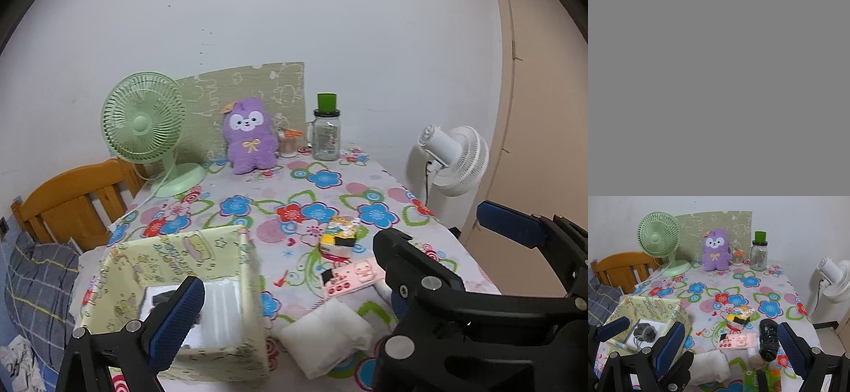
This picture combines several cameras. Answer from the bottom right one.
The pink packet at (738, 341) lies at a distance from the green fan at (659, 240) of about 48.7cm.
A straight line from the folded white cloth at (711, 367) to the yellow patterned fabric box at (656, 306) would be 20.7cm long.
The real width of the purple plush toy at (715, 250) is roughly 12.6cm.
The green tissue pack at (761, 379) is at a depth of 19.4cm.
